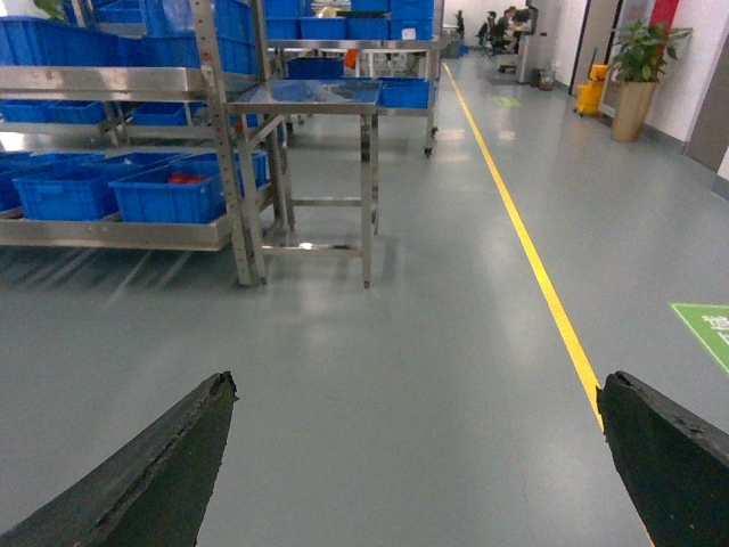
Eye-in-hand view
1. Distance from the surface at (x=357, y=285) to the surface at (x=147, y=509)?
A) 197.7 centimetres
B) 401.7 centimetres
A
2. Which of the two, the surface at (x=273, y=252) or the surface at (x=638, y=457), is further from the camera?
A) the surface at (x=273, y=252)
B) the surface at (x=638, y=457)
A
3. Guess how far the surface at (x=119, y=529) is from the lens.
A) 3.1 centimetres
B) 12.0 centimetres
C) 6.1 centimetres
C
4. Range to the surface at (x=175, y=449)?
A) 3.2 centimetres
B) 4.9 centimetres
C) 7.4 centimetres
C
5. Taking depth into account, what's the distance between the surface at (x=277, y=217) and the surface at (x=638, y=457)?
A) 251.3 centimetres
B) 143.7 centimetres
A
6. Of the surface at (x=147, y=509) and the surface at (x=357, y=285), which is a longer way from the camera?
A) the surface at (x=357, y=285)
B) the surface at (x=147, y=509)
A
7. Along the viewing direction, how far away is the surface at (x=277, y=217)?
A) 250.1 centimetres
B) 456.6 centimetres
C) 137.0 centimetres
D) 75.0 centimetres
A
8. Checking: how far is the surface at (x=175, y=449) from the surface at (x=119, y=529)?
1.5 centimetres
